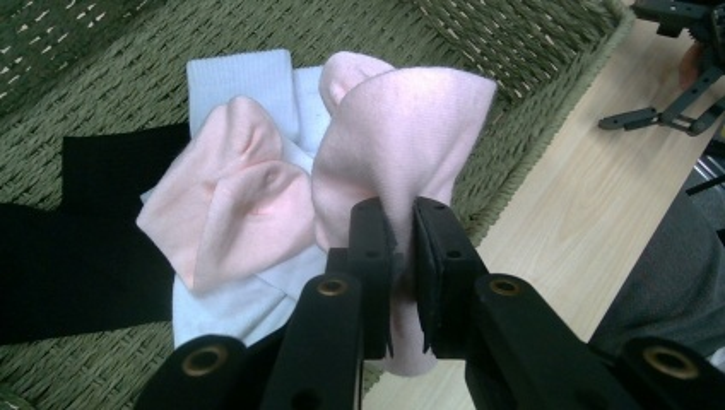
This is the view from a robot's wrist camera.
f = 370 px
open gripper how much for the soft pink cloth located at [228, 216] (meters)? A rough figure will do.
0.08 m

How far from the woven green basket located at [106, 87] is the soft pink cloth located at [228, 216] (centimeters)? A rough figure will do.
14 cm

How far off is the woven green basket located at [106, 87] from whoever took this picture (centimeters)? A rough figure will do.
24 cm

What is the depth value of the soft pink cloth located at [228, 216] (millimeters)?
195 mm

